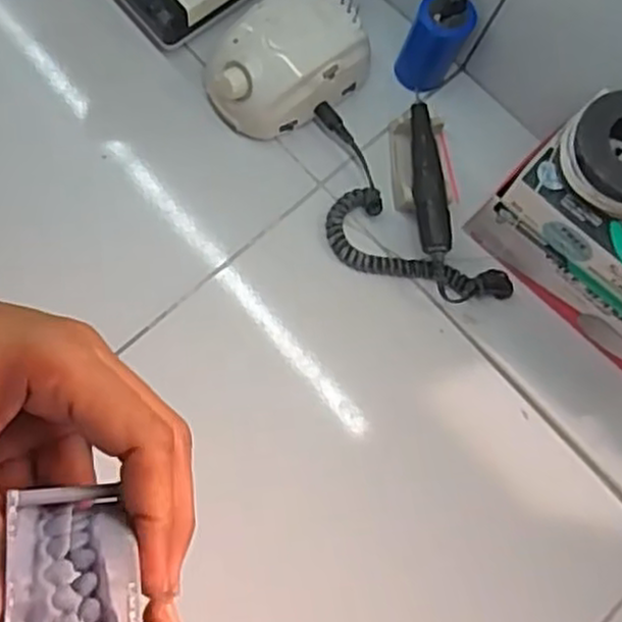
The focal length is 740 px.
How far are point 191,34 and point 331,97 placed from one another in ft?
0.491

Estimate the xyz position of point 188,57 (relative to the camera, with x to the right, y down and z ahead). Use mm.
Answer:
(-122, -253, 705)

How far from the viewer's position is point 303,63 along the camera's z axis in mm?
634

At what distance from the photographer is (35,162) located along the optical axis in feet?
2.429

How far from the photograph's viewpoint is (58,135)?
73.6cm

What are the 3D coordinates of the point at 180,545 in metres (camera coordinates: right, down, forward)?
(-0.049, 0.083, 0.284)

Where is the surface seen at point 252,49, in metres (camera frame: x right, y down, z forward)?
(-0.052, -0.232, 0.631)

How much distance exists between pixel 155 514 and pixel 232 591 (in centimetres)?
43.7

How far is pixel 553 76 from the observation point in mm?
709

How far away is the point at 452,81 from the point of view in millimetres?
733

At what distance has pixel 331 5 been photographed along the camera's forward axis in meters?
0.641

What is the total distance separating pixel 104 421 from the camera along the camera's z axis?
0.260 metres

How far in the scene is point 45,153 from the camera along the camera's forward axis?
74.1 cm

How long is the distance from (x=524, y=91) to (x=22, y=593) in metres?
0.644

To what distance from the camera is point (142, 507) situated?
0.857 ft

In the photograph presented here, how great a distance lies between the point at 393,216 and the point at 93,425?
18.63 inches

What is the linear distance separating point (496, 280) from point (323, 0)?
29.0 centimetres
